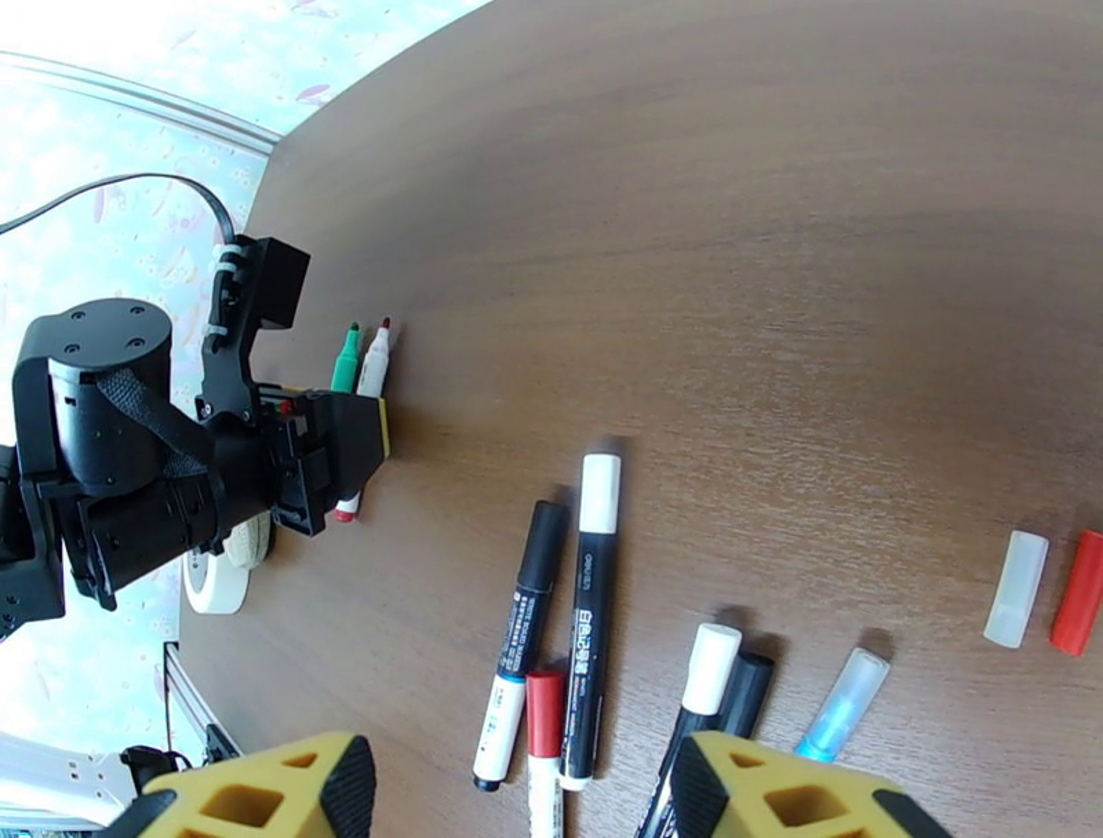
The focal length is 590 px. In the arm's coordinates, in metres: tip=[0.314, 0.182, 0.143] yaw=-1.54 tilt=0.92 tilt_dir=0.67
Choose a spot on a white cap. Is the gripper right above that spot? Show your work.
White cap: pixel (717, 641)
Going straight down, the gripper lands at: (761, 661)
Offset right in the picture ≈ -0.016 m
Offset up in the picture ≈ 0.007 m
Picture right, in the arm's axes = (cos(yaw), sin(yaw)) = (cos(-1.54), sin(-1.54)) = (0.031, -1.000)
Picture up, in the arm's axes = (-sin(yaw), cos(yaw)) = (1.000, 0.031)
Move = offset right × picture right + offset up × picture up = -0.016 × (0.031, -1.000) + 0.007 × (1.000, 0.031) = (0.007, 0.016) m
Goal = tip + move = (0.314, 0.182) + (0.007, 0.016) = (0.321, 0.198) m
Distance to move = √(0.007² + 0.016²) = 0.017 m
Lined up (within 0.02 m)? 0.017 < 0.02, so yes
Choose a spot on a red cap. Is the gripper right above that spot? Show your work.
Red cap: pixel (545, 688)
Going straight down, the gripper lands at: (761, 661)
Offset right in the picture ≈ -0.094 m
Offset up in the picture ≈ -0.014 m
Picture right, in the arm's axes = (cos(yaw), sin(yaw)) = (cos(-1.54), sin(-1.54)) = (0.031, -1.000)
Picture up, in the arm's axes = (-sin(yaw), cos(yaw)) = (1.000, 0.031)
Move = offset right × picture right + offset up × picture up = -0.094 × (0.031, -1.000) + (-0.014) × (1.000, 0.031) = (-0.017, 0.094) m
Goal = tip + move = (0.314, 0.182) + (-0.017, 0.094) = (0.297, 0.276) m
Distance to move = √((-0.017)² + 0.094²) = 0.096 m
Lined up (within 0.02 m)? 0.096 ≥ 0.02, so no
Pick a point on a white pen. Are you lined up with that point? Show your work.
White pen: pixel (377, 356)
Going straight down, the gripper lands at: (761, 661)
Offset right in the picture ≈ -0.225 m
Offset up in the picture ≈ 0.171 m
Picture right, in the arm's axes = (cos(yaw), sin(yaw)) = (cos(-1.54), sin(-1.54)) = (0.031, -1.000)
Picture up, in the arm's axes = (-sin(yaw), cos(yaw)) = (1.000, 0.031)
Move = offset right × picture right + offset up × picture up = -0.225 × (0.031, -1.000) + 0.171 × (1.000, 0.031) = (0.164, 0.230) m
Goal = tip + move = (0.314, 0.182) + (0.164, 0.230) = (0.478, 0.412) m
Distance to move = √(0.164² + 0.230²) = 0.282 m
Lined up (within 0.02 m)? 0.282 ≥ 0.02, so no
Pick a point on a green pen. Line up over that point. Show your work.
Green pen: pixel (346, 371)
Going straight down, the gripper lands at: (761, 661)
Offset right in the picture ≈ -0.259 m
Offset up in the picture ≈ 0.170 m
Picture right, in the arm's axes = (cos(yaw), sin(yaw)) = (cos(-1.54), sin(-1.54)) = (0.031, -1.000)
Picture up, in the arm's axes = (-sin(yaw), cos(yaw)) = (1.000, 0.031)
Move = offset right × picture right + offset up × picture up = -0.259 × (0.031, -1.000) + 0.170 × (1.000, 0.031) = (0.162, 0.264) m
Goal = tip + move = (0.314, 0.182) + (0.162, 0.264) = (0.476, 0.446) m
Distance to move = √(0.162² + 0.264²) = 0.310 m
Lined up before the move (within 0.02 m)? 0.310 ≥ 0.02, so no
